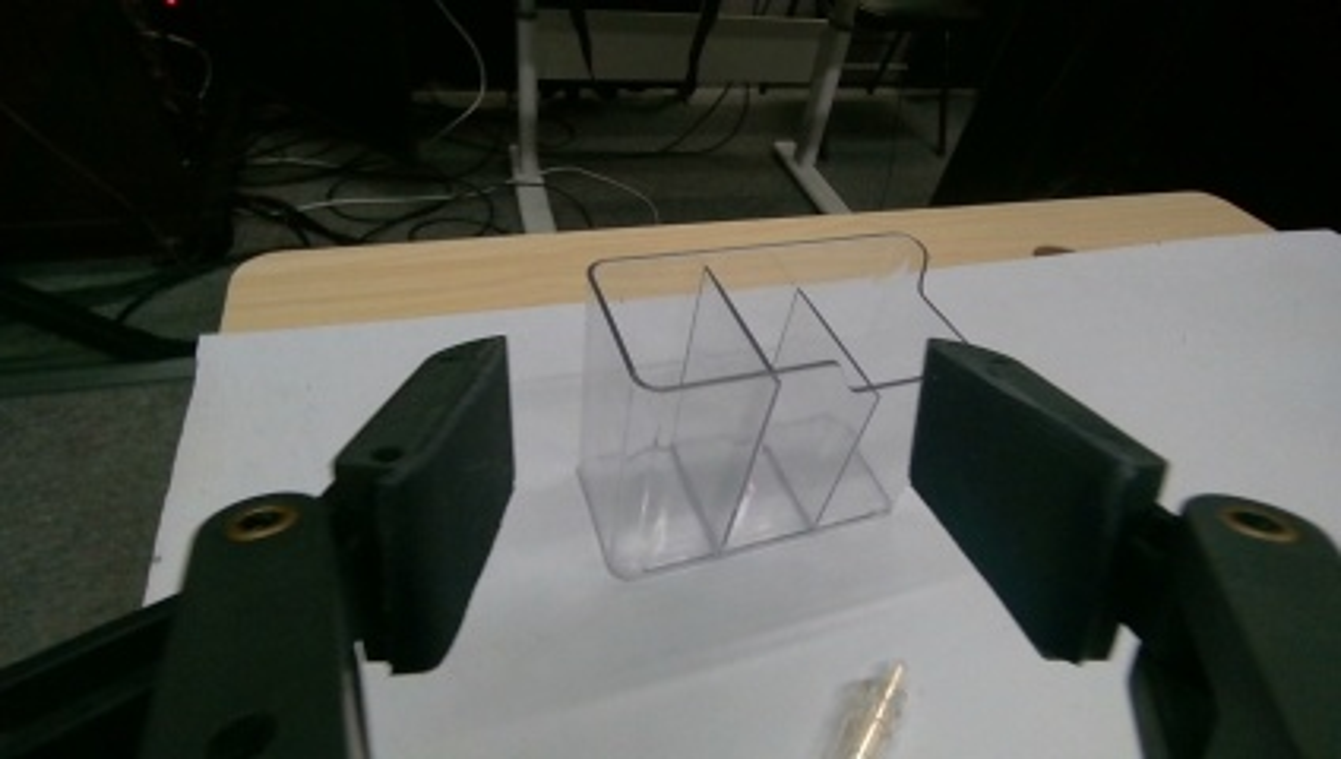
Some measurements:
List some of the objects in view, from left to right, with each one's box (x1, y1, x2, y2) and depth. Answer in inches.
1. white paper sheet: [149, 231, 1341, 759], 16.0 in
2. black cable: [237, 196, 361, 247], 55.3 in
3. black cable: [323, 174, 452, 225], 61.4 in
4. black cable: [427, 126, 506, 177], 67.7 in
5. white metal frame: [512, 0, 857, 234], 61.4 in
6. clear plastic organizer: [579, 234, 955, 579], 7.9 in

